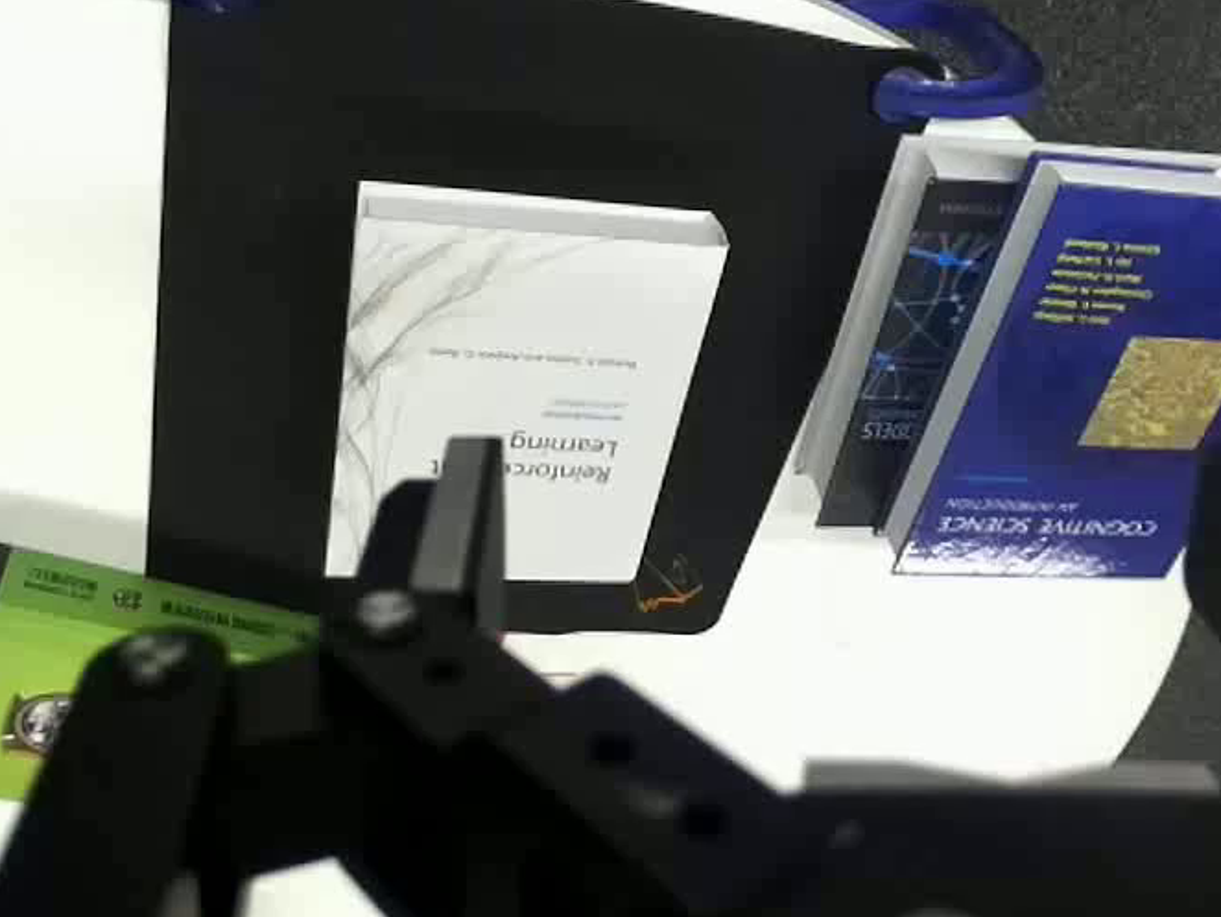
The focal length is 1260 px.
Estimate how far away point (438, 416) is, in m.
0.666
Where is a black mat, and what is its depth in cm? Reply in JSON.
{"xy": [539, 76], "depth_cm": 60.2}
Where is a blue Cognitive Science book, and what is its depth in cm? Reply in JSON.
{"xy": [1094, 406], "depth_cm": 68.9}
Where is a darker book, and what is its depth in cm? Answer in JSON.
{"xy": [917, 349], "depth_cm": 68.3}
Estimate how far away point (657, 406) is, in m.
0.682
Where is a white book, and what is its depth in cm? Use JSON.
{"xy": [522, 406], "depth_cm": 66.9}
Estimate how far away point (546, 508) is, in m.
0.714
